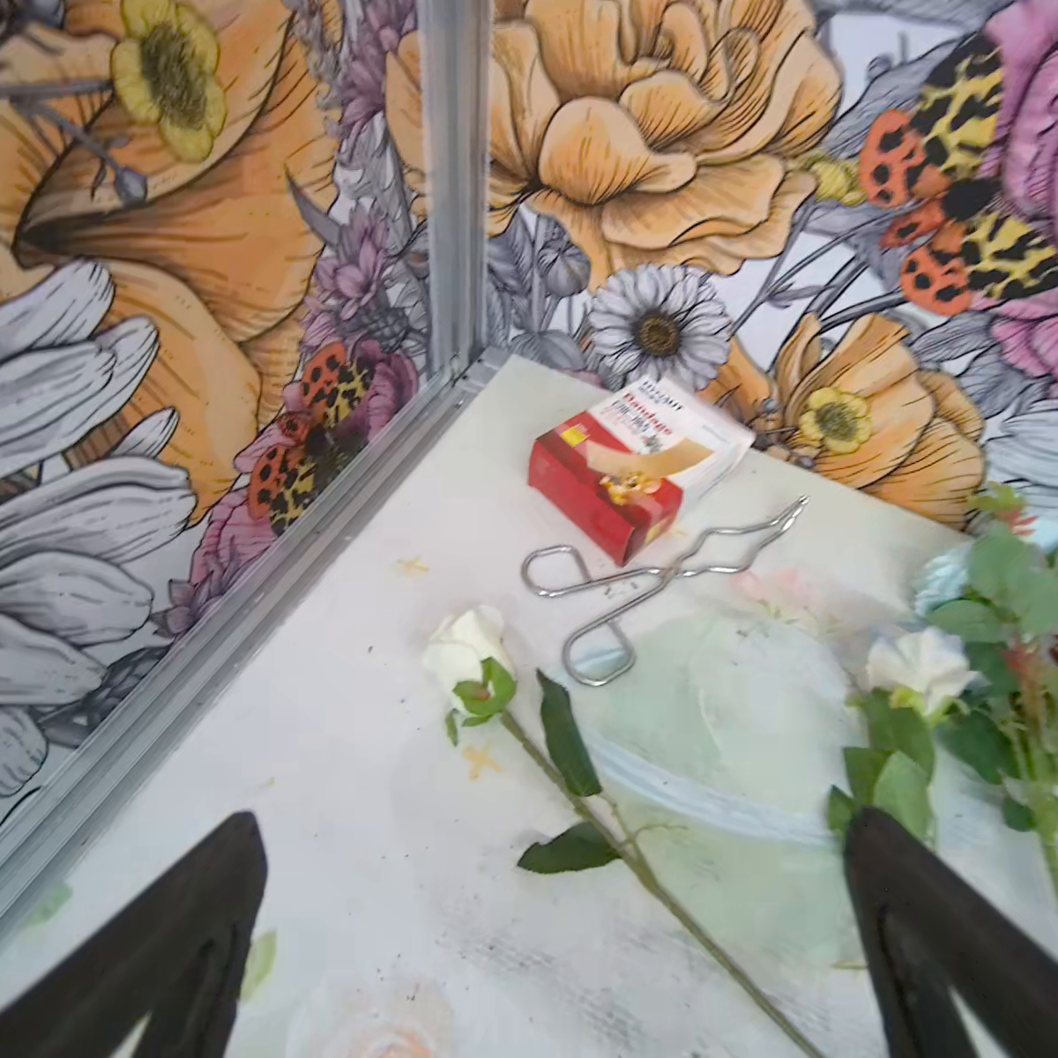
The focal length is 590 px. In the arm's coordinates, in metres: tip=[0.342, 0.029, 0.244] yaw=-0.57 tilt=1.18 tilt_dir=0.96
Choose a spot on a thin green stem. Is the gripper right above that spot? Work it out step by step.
Thin green stem: at (624, 850)
Where the gripper would land: (511, 983)
Gap right in the picture ≈ 0.057 m
Gap up in the picture ≈ 0.056 m
Picture right, in the arm's axes = (cos(yaw), sin(yaw)) = (cos(-0.57), sin(-0.57)) = (0.842, -0.540)
Picture up, in the arm's axes = (-sin(yaw), cos(yaw)) = (0.540, 0.842)
Move = gap right × picture right + gap up × picture up = 0.057 × (0.842, -0.540) + 0.056 × (0.540, 0.842) = (0.078, 0.016) m
New position = tip + move = (0.342, 0.029) + (0.078, 0.016) = (0.420, 0.045) m
Length of the move = √(0.078² + 0.016²) = 0.080 m
Lined up (within 0.02 m)? 0.080 ≥ 0.02, so no
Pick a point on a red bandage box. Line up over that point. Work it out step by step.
Red bandage box: at (648, 450)
Where the gripper would land: (511, 983)
Gap right in the picture ≈ 0.084 m
Gap up in the picture ≈ 0.303 m
Picture right, in the arm's axes = (cos(yaw), sin(yaw)) = (cos(-0.57), sin(-0.57)) = (0.842, -0.540)
Picture up, in the arm's axes = (-sin(yaw), cos(yaw)) = (0.540, 0.842)
Move = gap right × picture right + gap up × picture up = 0.084 × (0.842, -0.540) + 0.303 × (0.540, 0.842) = (0.234, 0.210) m
New position = tip + move = (0.342, 0.029) + (0.234, 0.210) = (0.576, 0.239) m
Length of the move = √(0.234² + 0.210²) = 0.314 m
Lined up already (within 0.02 m)? 0.314 ≥ 0.02, so no
